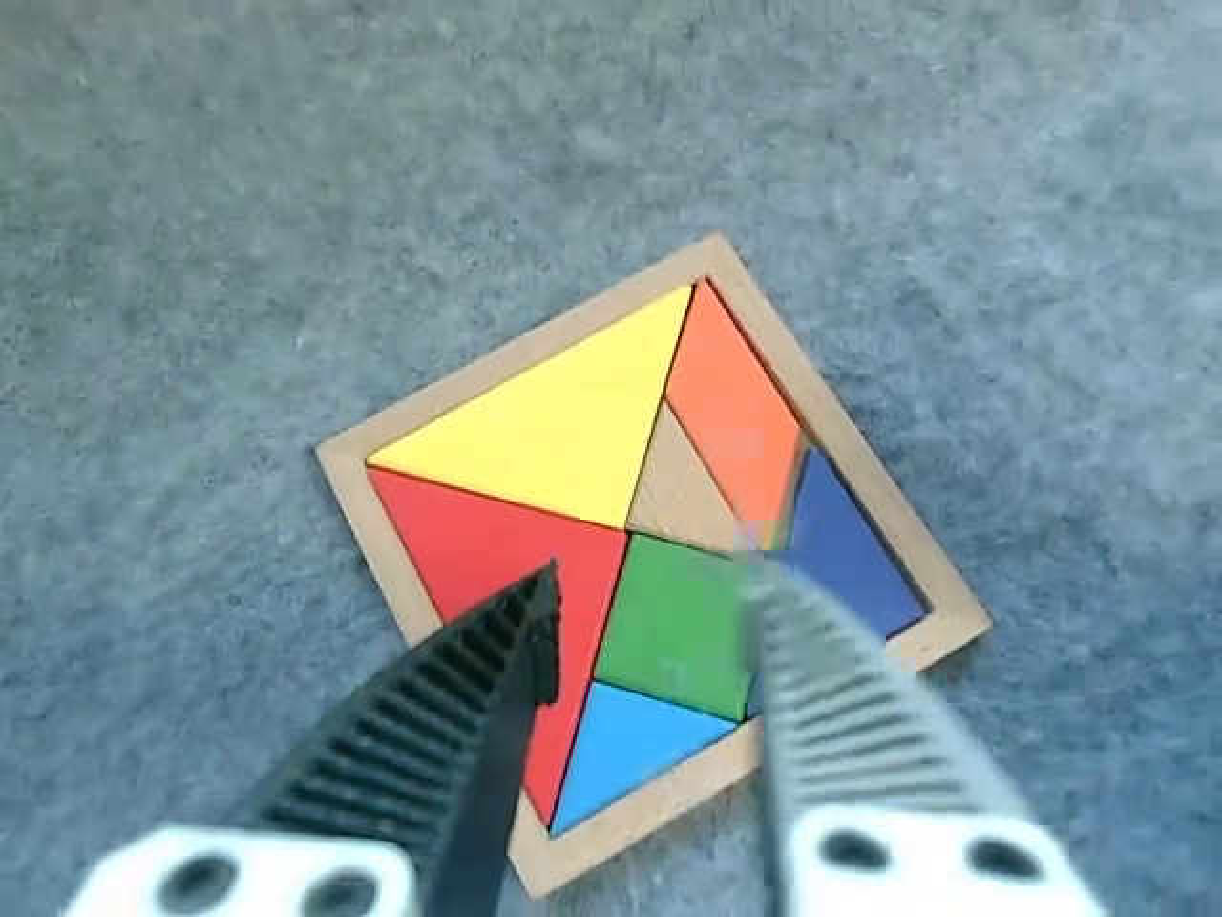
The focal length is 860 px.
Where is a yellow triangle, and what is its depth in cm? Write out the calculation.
Location: (554, 440)
Edge pixels: (527, 371), (610, 526)
Size in the image = sqrt((610 - 527)^2 + (526 - 371)^2) = 176 px
Real size: about 4.6 cm
Depth = focal length * real size / size in the image = 860 * 4.6 / 176 = 22.5 cm
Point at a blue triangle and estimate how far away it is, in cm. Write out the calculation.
Location: (833, 549)
Edge pixels: (796, 498), (888, 636)
Size in the image = sqrt((888 - 796)^2 + (636 - 498)^2) = 166 px
Real size: about 3.7 cm
Depth = focal length * real size / size in the image = 860 * 3.7 / 166 = 19.2 cm
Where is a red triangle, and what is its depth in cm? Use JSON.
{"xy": [472, 543], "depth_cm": 20.9}
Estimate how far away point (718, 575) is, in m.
0.20
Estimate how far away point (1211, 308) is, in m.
0.22
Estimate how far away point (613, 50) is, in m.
0.26
